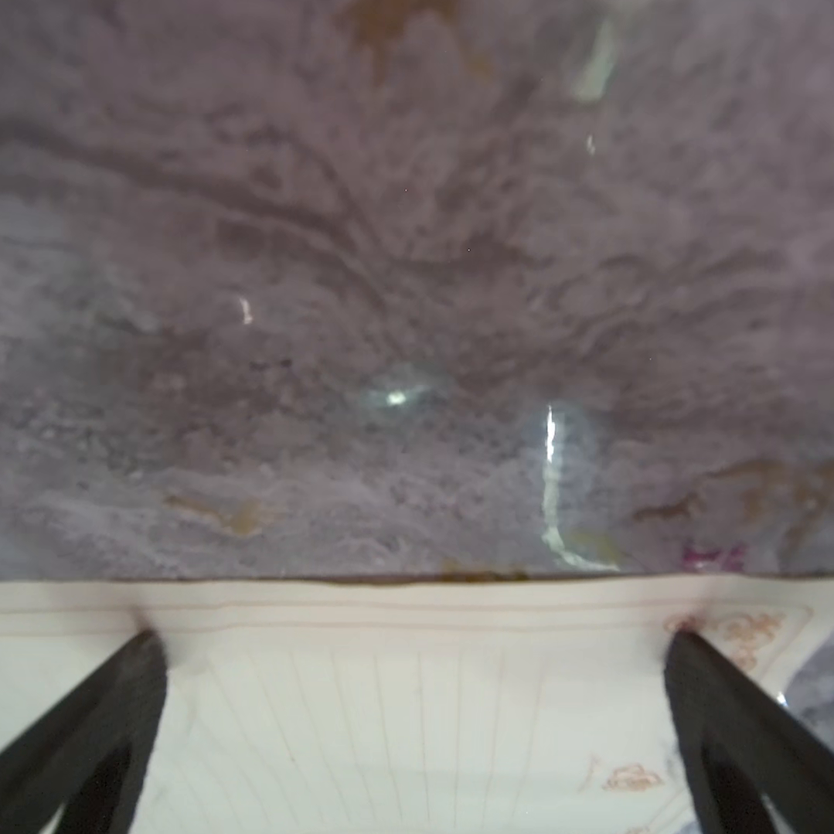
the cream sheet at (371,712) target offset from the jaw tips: left 1 centimeter, then down 3 centimeters, then forward 1 centimeter
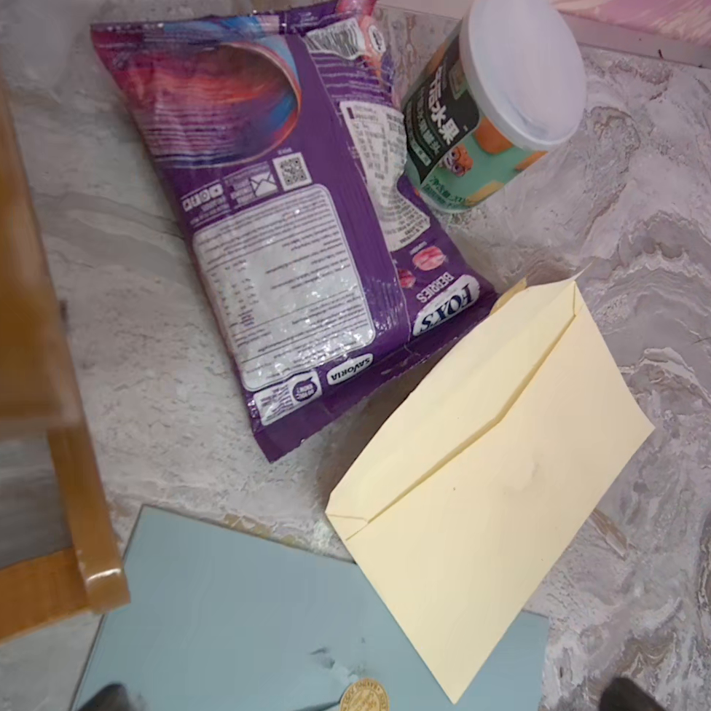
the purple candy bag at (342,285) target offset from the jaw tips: left 1 centimeter, then up 5 centimeters, then forward 14 centimeters
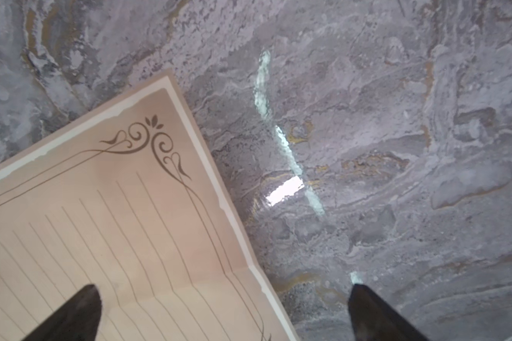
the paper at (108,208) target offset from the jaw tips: left 6 centimeters, then up 0 centimeters, then forward 5 centimeters
